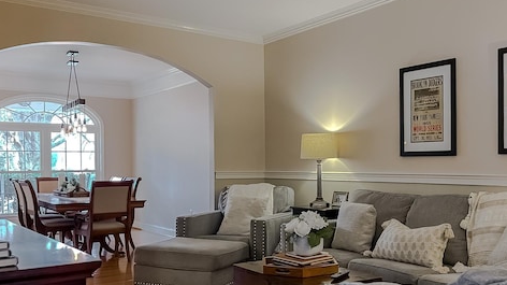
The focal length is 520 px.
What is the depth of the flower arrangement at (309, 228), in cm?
312.9
